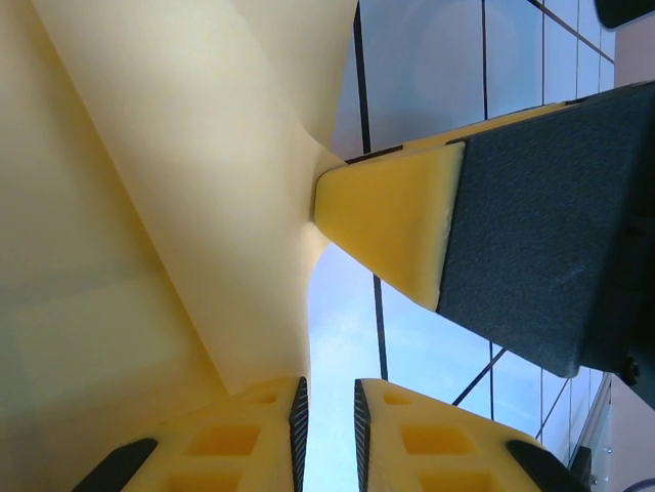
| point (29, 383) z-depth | 6.6 centimetres |
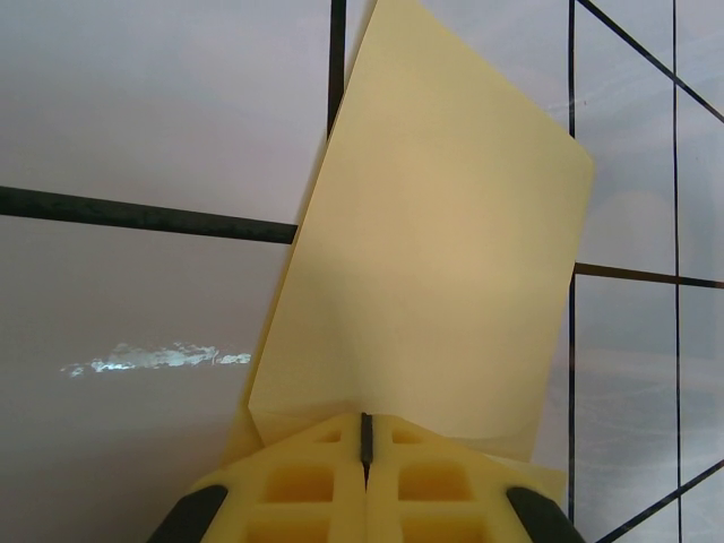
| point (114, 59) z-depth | 7.1 centimetres |
